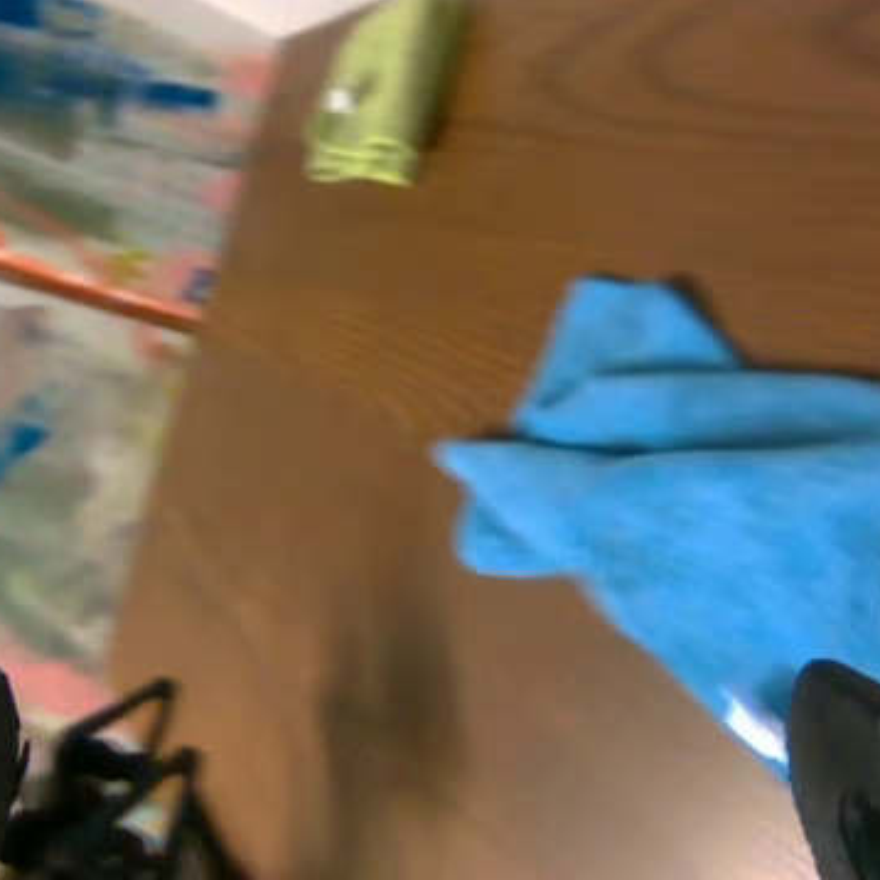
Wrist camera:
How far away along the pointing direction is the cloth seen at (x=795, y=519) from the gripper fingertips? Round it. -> 17 cm.
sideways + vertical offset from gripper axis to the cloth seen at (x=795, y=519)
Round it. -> Right 14 cm, down 7 cm.
